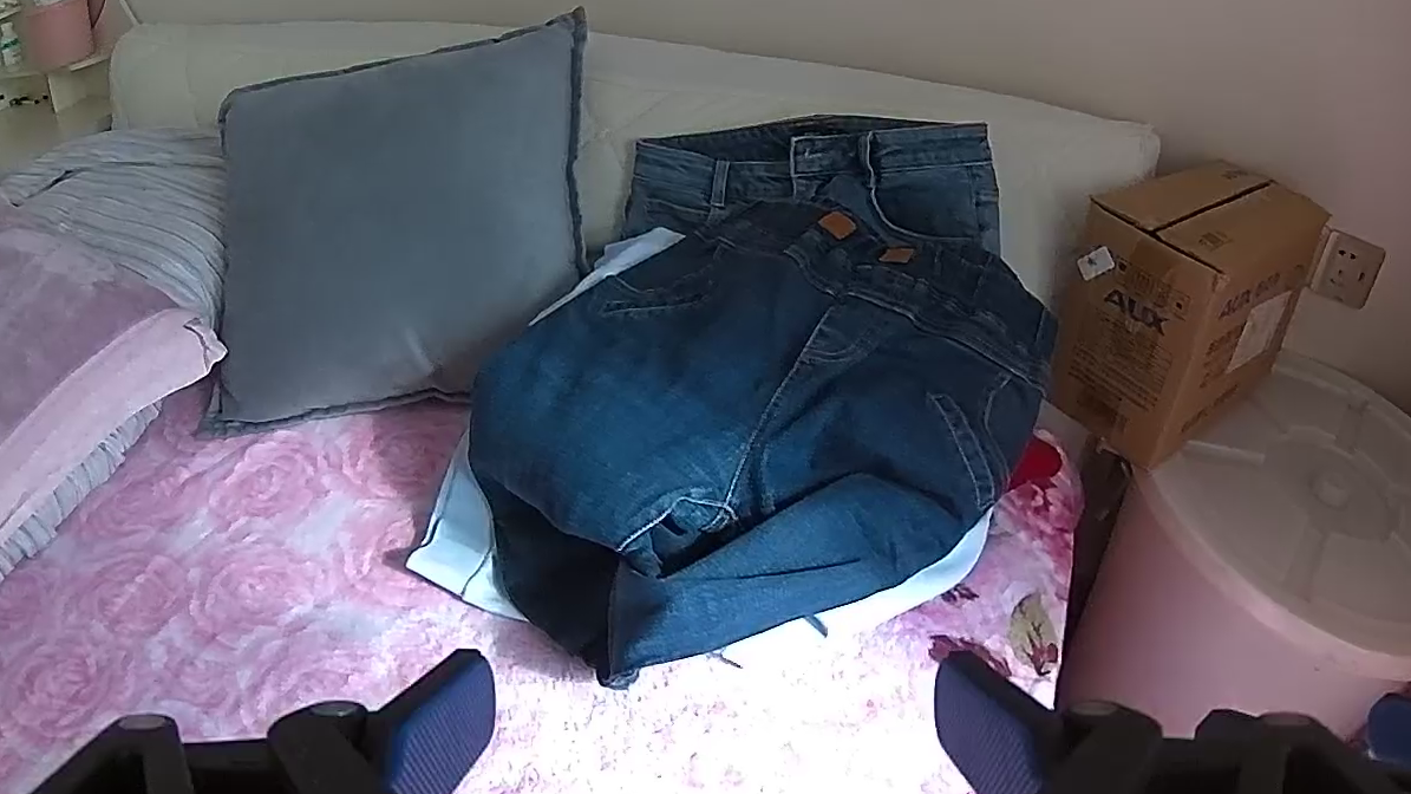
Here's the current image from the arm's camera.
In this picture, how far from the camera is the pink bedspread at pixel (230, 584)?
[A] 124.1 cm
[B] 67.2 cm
[B] 67.2 cm
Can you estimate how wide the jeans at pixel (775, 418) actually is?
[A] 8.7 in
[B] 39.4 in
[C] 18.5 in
[C] 18.5 in
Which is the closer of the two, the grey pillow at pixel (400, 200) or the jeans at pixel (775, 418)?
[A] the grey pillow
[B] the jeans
[B] the jeans
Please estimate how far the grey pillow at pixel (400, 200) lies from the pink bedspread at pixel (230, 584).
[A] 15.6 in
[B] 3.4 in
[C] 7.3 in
[A] 15.6 in
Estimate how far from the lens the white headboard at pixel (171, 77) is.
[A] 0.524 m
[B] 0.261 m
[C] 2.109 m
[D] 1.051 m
[D] 1.051 m
